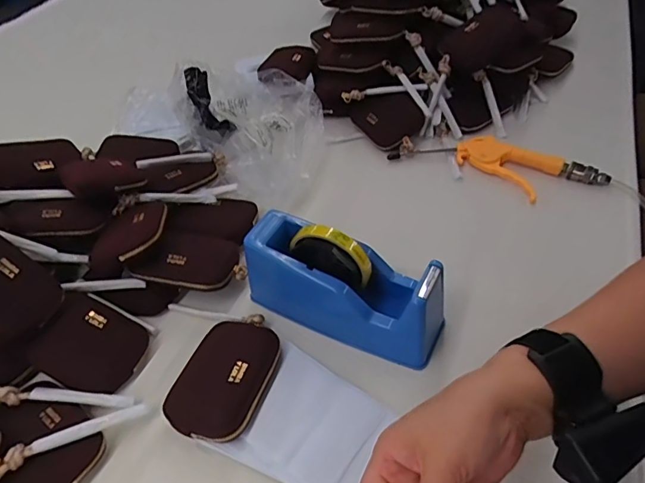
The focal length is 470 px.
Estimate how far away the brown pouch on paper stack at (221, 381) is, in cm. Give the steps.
Edge pixels: (255, 324), (190, 437)
Actual span ≈ 12.4 cm
Span in the image = sqrt((255 - 190)^2 + (437 - 324)^2) = 130 px
Distance from the camera = focal length * actual span / span in the image = 470 * 12.4 / 130 = 44.8 cm
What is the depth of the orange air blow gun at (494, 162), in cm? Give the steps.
Edge pixels: (387, 157), (611, 182)
Actual span ≈ 30.7 cm
Span in the image = sqrt((611 - 387)^2 + (182 - 157)^2) = 225 px
Distance from the camera = focal length * actual span / span in the image = 470 * 30.7 / 225 = 64.1 cm
